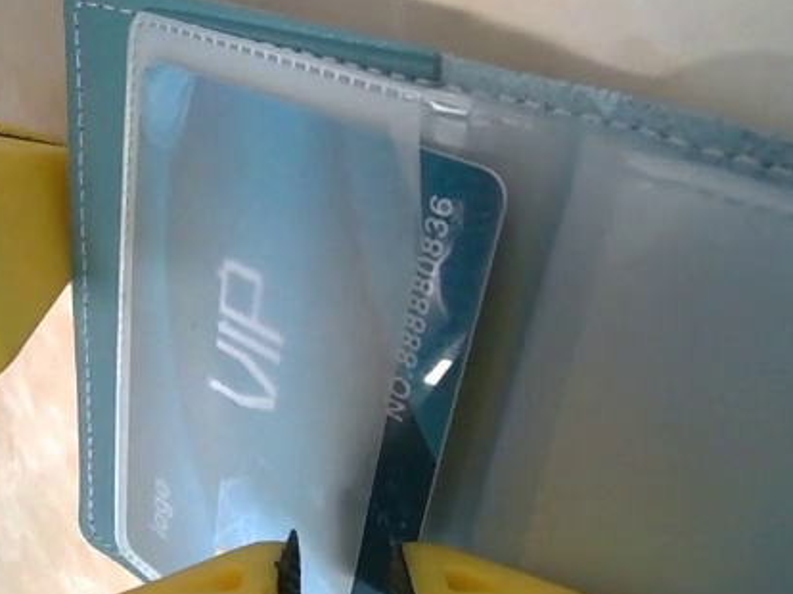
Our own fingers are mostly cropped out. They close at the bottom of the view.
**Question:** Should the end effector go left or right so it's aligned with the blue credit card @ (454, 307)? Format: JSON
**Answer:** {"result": "right"}

